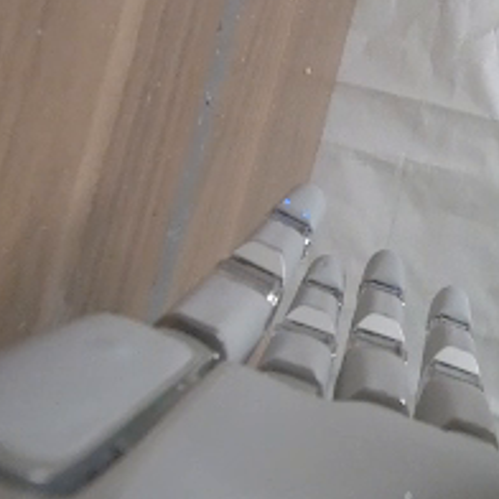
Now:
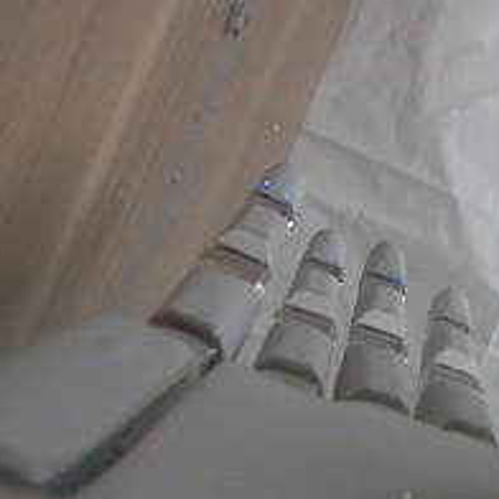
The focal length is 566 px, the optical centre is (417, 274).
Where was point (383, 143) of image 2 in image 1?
[420, 81]
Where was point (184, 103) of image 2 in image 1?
[203, 5]
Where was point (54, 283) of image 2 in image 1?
[91, 187]
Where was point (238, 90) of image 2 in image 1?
[260, 10]
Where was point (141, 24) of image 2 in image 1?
out of view
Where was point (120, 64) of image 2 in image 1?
out of view
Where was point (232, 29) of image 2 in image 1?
out of view
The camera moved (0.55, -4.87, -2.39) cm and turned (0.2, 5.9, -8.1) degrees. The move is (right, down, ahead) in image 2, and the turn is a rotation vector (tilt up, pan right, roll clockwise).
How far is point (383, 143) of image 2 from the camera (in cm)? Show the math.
Same point in image 1: (420, 81)
Lens distortion: small, but non-square pixels can throw off triangulation
Depth ≈ 55.3 cm
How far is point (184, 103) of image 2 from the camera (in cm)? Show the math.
Same point in image 1: (203, 5)
Lens distortion: small, but non-square pixels can throw off triangulation
Depth ≈ 26.3 cm
